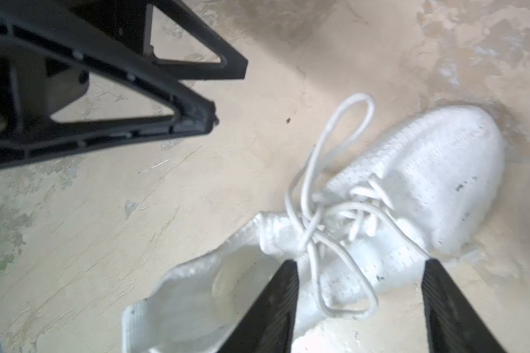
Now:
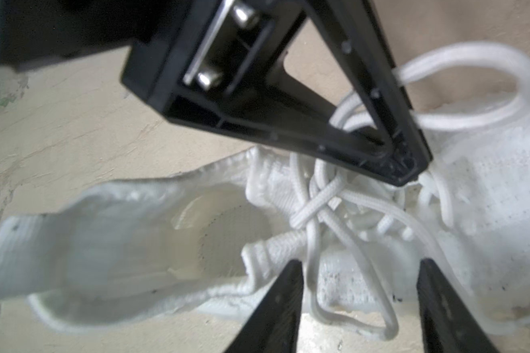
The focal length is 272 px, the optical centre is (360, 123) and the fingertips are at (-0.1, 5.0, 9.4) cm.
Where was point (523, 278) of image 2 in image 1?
[449, 231]
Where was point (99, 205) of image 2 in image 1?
[172, 285]
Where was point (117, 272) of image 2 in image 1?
[193, 325]
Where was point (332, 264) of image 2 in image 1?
[331, 272]
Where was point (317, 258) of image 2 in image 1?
[320, 271]
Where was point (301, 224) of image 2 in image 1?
[303, 247]
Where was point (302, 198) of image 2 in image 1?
[301, 230]
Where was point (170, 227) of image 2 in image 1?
[211, 294]
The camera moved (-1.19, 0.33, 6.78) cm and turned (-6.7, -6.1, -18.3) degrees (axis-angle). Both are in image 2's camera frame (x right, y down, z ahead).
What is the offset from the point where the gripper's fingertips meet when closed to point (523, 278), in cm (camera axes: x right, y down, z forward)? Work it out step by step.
Match in image 1: (449, 231)
Lens distortion: small
With the camera's turn undone = (449, 231) rotated by (6.7, 6.1, 18.3) degrees = (443, 225)
Parallax in x = 443 - 523 = -80 px
Pixels from centre = 443 - 360 = 83 px
Depth = (focal length × move right - pixels from centre × move ahead) / parallax = (272 × (-1.19) - 83 × 6.78) / (-80) = (-323.68 - 562.74) / (-80) = -886.42 / (-80) = 11.1 cm
Right of the camera ≈ 6.7 cm
Down from the camera ≈ 5.9 cm
Offset = (right, down, depth) - fingertips = (6.7, 5.9, 11.1) - (-0.1, 5.0, 9.4) = (6.8, 0.9, 1.7) cm
Would the fingertips close on that exact spot? no
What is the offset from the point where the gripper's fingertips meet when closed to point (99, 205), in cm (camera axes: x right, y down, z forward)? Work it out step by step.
Match in image 1: (172, 285)
Lens distortion: small
With the camera's turn undone = (172, 285) rotated by (6.7, 6.1, 18.3) degrees = (188, 182)
Parallax in x = 188 - 99 = 89 px
Pixels from centre = 188 - 360 = -172 px
Depth = (focal length × move right - pixels from centre × move ahead) / parallax = (272 × (-1.19) - (-172) × 6.78) / 89 = (-323.68 - (-1166.16)) / 89 = 842.48 / 89 = 9.5 cm
Right of the camera ≈ -9.1 cm
Down from the camera ≈ 2.7 cm
Offset = (right, down, depth) - fingertips = (-9.1, 2.7, 9.5) - (-0.1, 5.0, 9.4) = (-9.0, -2.3, 0.1) cm
Would the fingertips close on that exact spot? no
